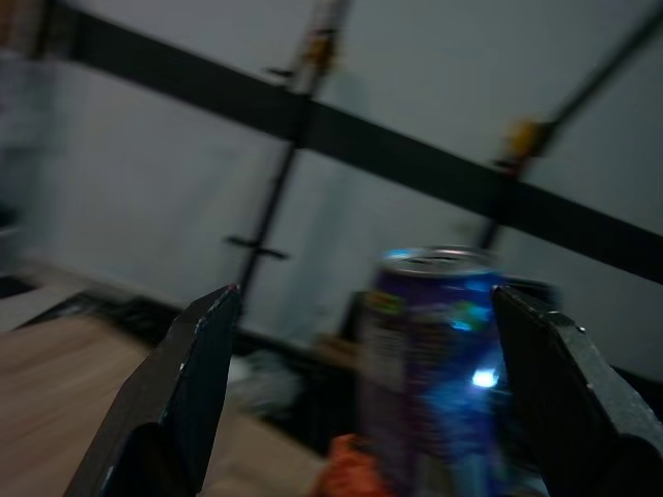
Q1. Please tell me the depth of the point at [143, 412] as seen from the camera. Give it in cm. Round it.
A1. 6

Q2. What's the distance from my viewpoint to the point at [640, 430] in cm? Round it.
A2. 6

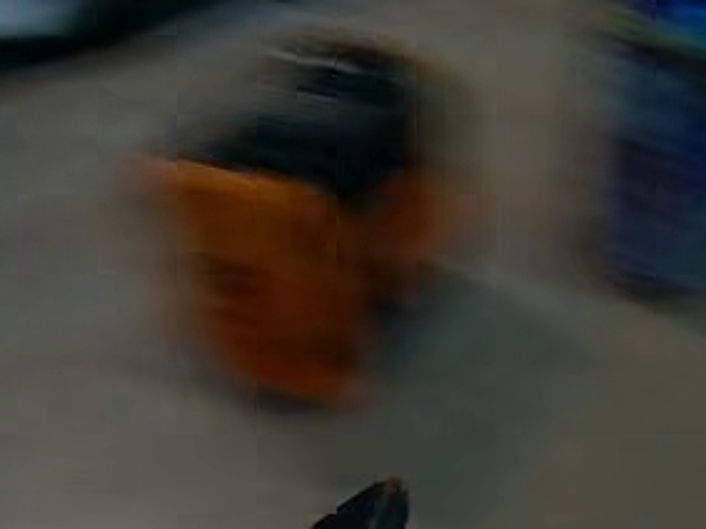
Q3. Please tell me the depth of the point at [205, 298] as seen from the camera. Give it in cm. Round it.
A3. 26

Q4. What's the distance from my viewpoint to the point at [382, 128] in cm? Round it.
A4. 25

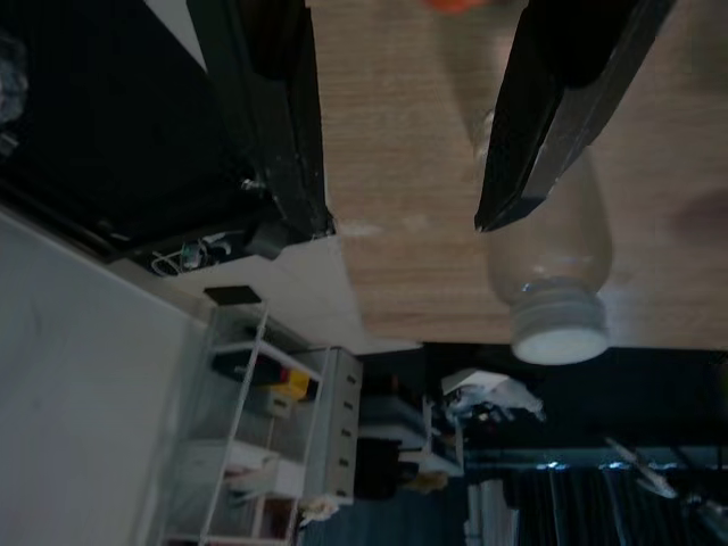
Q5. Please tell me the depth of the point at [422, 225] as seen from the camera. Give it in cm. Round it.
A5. 29

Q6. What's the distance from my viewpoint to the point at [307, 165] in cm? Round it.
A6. 8

